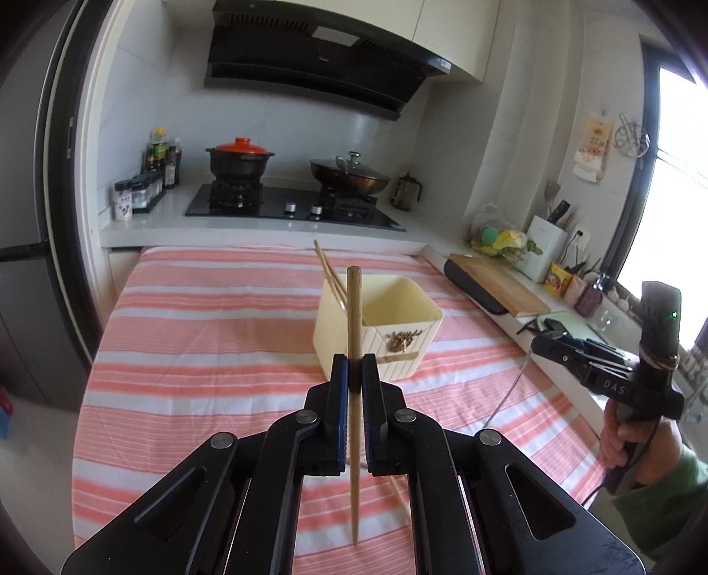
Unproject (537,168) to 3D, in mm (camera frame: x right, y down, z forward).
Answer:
(768, -515, 855)

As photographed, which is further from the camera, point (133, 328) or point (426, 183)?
point (426, 183)

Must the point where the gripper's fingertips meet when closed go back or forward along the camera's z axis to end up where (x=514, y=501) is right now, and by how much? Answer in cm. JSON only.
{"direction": "back", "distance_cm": 9.1}

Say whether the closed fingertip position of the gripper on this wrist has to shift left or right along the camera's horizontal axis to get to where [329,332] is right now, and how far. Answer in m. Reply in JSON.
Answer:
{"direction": "left", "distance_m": 0.032}

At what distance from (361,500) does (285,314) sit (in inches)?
14.02

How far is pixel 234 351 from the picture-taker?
39.6cm

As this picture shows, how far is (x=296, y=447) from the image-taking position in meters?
0.064

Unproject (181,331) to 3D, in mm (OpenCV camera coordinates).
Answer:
(-287, 64, 393)

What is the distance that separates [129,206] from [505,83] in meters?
1.407

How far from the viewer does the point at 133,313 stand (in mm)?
384

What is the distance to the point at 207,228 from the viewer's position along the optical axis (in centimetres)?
63.0

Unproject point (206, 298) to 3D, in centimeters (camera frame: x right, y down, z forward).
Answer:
(-28.5, 1.0, 48.2)

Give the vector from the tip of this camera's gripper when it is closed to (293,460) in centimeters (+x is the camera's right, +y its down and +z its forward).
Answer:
(-1.4, 0.7, -7.3)

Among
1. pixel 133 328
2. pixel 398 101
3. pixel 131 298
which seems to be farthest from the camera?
pixel 398 101

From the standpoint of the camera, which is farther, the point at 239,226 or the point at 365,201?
the point at 365,201

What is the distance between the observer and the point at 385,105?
104.8 centimetres

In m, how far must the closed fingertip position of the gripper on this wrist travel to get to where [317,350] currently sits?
0.323

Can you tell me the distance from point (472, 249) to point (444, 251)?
0.217 meters

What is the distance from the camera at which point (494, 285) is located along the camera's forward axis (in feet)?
2.328

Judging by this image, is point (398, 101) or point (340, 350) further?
point (398, 101)

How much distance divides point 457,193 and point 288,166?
770 millimetres

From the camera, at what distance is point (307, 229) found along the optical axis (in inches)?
30.41

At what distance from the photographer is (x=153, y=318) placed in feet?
1.290

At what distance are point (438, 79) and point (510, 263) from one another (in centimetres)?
97.0

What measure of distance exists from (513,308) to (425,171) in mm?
897

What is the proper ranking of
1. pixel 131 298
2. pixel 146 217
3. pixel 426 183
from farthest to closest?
pixel 426 183 > pixel 146 217 > pixel 131 298

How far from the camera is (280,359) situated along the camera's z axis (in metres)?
0.411
